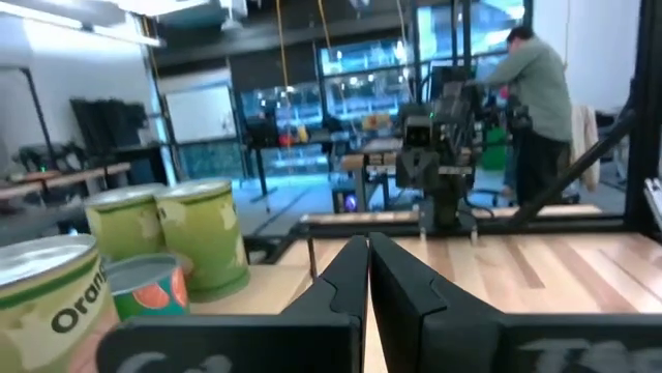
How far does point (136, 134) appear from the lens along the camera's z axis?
4.230m

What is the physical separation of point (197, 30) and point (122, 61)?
1074mm

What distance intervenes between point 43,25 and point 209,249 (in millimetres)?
4868

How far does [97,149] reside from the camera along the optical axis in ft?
12.658

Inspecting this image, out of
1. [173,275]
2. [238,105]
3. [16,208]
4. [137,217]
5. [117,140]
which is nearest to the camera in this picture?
[173,275]

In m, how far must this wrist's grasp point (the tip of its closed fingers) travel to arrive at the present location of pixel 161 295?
0.172

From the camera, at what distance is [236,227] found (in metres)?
0.309

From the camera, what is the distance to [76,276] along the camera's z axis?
0.150 m

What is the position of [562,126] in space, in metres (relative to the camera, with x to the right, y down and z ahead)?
(1.452, -0.401, 2.116)

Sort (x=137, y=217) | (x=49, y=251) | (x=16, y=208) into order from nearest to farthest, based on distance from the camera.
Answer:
(x=49, y=251)
(x=137, y=217)
(x=16, y=208)

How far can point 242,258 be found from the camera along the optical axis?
31.7 cm

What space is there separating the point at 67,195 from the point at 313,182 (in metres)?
2.830

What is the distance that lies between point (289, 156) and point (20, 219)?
2.934 metres

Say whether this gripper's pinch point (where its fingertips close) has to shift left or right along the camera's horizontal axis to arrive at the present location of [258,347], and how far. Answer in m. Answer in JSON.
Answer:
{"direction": "left", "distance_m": 0.018}

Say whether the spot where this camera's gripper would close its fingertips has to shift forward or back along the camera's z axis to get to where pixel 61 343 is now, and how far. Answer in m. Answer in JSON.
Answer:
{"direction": "forward", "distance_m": 0.034}

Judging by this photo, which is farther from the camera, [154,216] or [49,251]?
[154,216]

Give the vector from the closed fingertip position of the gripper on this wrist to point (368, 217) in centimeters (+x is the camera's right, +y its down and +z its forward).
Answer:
(8.3, 5.4, 80.3)

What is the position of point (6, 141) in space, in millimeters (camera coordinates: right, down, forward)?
(-3205, -474, 3245)

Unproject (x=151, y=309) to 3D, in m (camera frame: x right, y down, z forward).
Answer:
(-0.117, 0.076, 0.213)

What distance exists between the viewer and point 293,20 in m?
4.491

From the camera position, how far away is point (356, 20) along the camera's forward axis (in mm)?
4365

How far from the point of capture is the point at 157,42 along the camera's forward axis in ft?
15.872

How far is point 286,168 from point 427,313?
4.867 metres

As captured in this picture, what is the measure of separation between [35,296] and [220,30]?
5.272 meters

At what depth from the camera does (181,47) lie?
4791mm

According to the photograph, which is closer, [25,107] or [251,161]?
[25,107]
